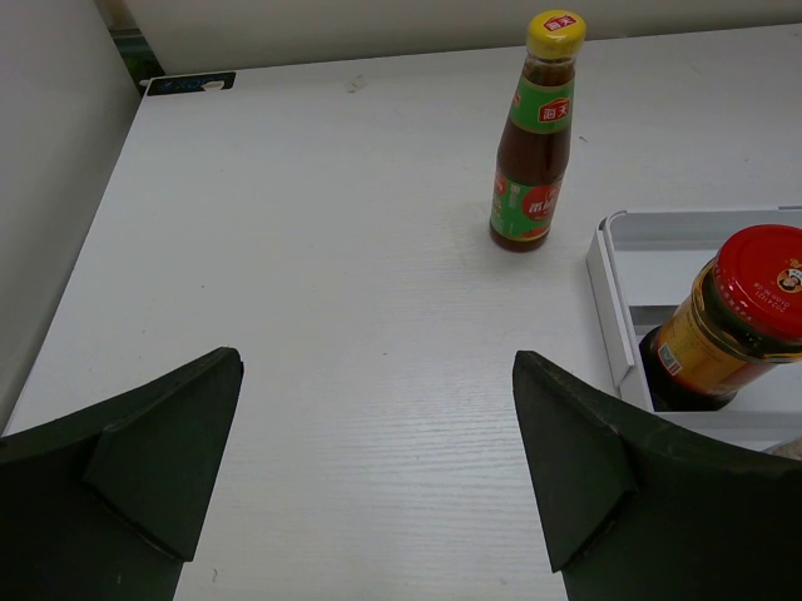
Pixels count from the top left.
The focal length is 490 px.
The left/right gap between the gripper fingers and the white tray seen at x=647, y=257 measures twenty-two centimetres to the right.
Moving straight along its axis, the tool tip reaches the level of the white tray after twenty-one centimetres.
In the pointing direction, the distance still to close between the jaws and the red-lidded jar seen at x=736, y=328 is six centimetres.
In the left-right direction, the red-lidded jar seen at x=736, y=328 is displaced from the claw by eighteen centimetres to the right.
